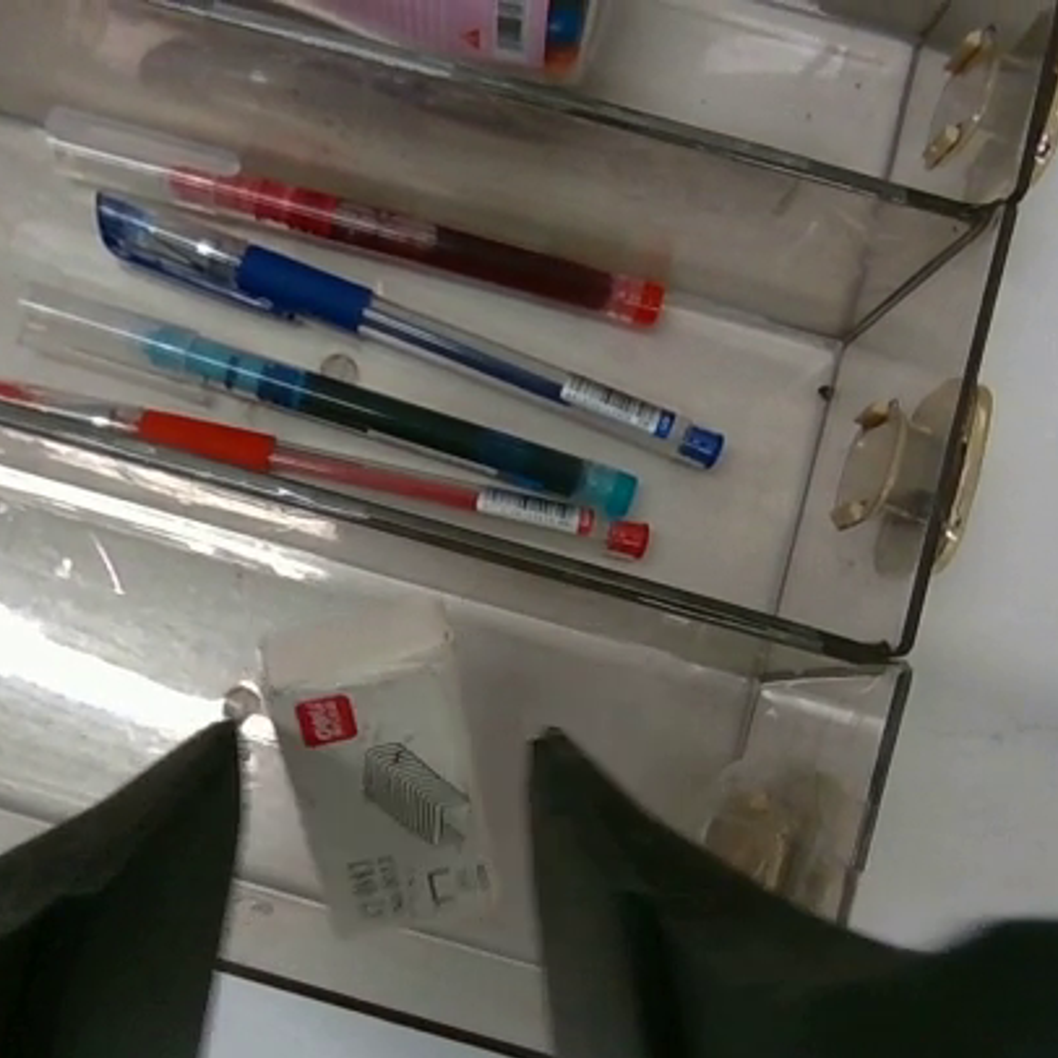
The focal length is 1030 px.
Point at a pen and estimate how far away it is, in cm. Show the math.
Pixel: (170, 246)
Edge pixels: (97, 217), (719, 451)
Size in pixels = sqrt((719 - 97)^2 + (451 - 217)^2) = 665 px
Real size: about 14.7 cm
Distance from the camera = focal length * real size / size in pixels = 1030 * 14.7 / 665 = 22.8 cm
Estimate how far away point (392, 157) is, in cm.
23.1
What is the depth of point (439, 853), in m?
0.156
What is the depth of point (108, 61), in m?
0.232
